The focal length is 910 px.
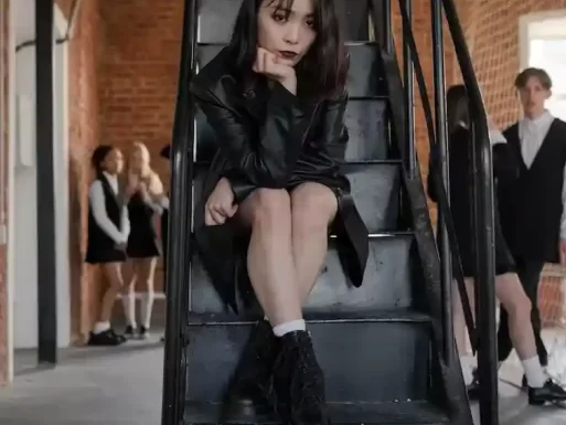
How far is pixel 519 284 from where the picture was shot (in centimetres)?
383

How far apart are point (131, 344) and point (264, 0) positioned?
181 inches

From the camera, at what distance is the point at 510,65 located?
270 inches

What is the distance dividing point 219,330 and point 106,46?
6.25 m

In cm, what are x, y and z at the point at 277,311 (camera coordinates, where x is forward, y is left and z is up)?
(204, 1, -22)

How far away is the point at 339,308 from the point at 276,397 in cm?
44

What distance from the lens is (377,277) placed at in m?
2.48

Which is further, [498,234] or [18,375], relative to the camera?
[18,375]

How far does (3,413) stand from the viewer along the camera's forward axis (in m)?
3.71

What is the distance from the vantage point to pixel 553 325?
6909mm

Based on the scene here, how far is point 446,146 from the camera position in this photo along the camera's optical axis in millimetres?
2340

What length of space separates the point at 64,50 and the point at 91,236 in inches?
52.8

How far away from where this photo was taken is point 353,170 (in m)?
2.69

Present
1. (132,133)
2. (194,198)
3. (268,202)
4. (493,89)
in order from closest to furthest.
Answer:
1. (268,202)
2. (194,198)
3. (493,89)
4. (132,133)

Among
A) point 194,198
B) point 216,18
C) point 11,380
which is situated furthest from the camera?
point 11,380

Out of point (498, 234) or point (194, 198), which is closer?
point (194, 198)

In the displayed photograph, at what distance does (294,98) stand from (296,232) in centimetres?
32

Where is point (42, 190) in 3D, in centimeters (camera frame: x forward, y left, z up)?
(518, 139, 13)

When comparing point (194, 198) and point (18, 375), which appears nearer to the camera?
point (194, 198)

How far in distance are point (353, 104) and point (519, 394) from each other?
1883 millimetres

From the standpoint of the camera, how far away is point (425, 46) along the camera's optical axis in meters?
6.58

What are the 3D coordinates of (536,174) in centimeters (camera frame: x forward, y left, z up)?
(420, -115, 17)

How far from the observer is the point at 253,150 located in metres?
2.12
